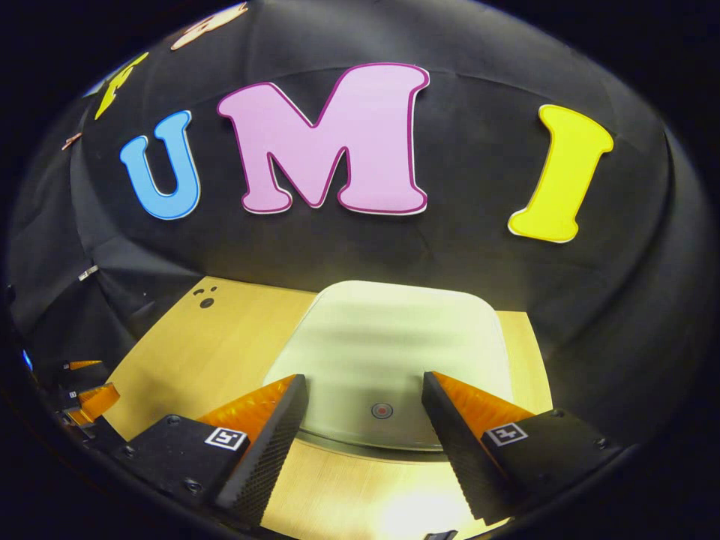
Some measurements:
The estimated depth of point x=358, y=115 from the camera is 282 millimeters.
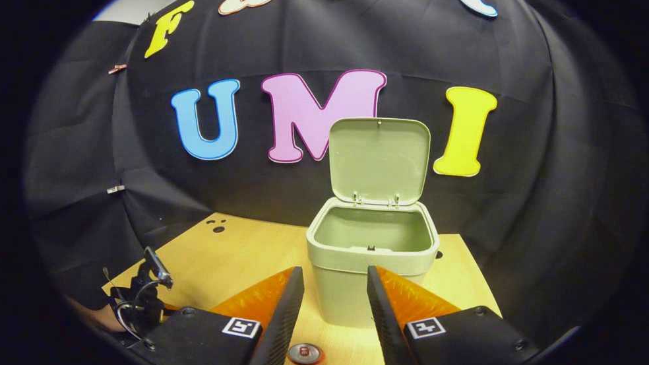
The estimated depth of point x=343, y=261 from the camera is 278 millimeters.
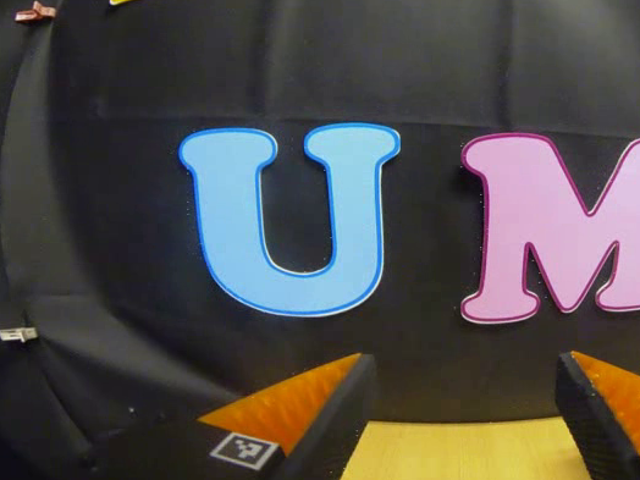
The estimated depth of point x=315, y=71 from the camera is 515 millimeters.
